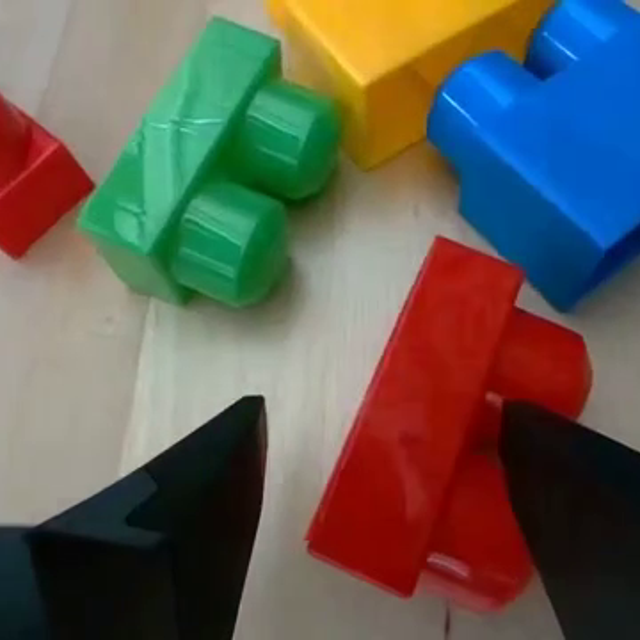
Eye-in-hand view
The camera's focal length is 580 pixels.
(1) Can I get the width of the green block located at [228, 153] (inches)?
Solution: Approximately 1.5 inches.
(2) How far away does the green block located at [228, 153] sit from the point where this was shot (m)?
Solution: About 0.128 meters.
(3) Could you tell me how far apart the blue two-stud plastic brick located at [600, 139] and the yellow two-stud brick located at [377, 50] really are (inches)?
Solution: The distance is about 2.0 inches.
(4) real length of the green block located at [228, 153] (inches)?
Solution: Probably 2.2 inches.
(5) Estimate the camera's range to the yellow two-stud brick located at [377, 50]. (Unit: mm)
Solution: Estimated at 125 millimeters.
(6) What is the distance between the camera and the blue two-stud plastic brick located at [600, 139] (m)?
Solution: Estimated at 0.107 meters.
